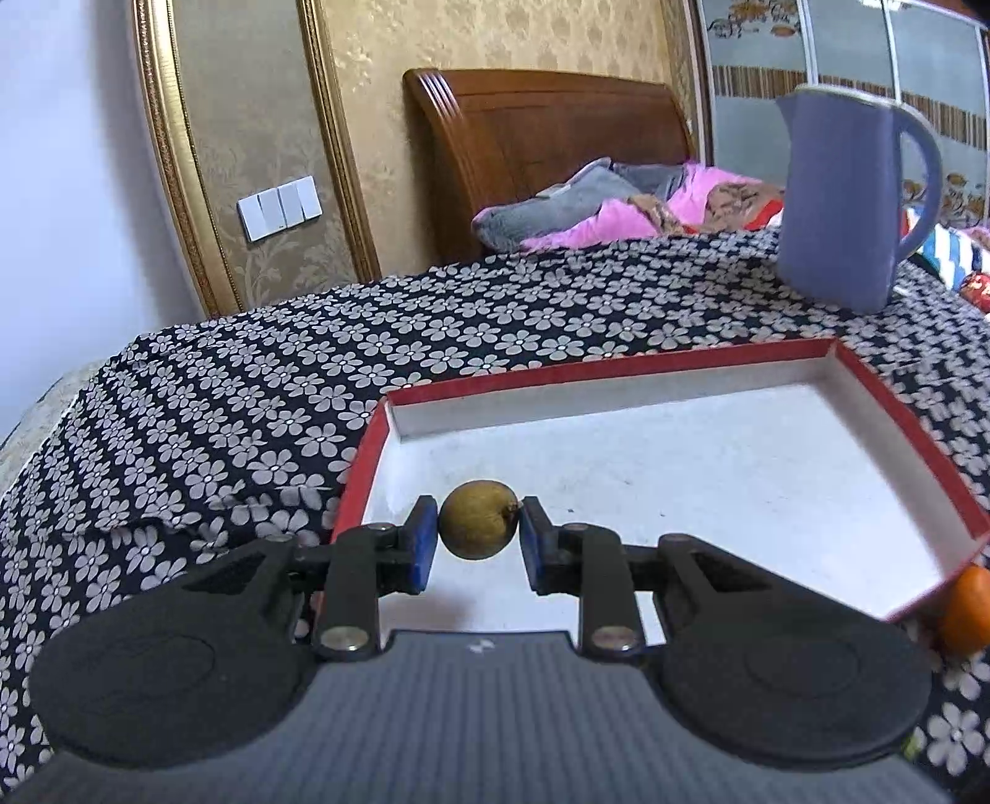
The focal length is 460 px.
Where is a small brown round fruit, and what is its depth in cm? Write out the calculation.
Location: (478, 518)
Edges: (478, 480), (478, 560)
Size in the image = 560 - 480 = 80 px
True size ≈ 2.4 cm
Distance from the camera = focal length × true size / size in the image = 460 × 2.4 / 80 = 13.8 cm
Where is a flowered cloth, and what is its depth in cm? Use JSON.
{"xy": [248, 384], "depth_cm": 39.1}
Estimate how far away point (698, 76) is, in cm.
221.5
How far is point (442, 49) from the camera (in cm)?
99.0
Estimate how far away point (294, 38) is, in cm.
67.9
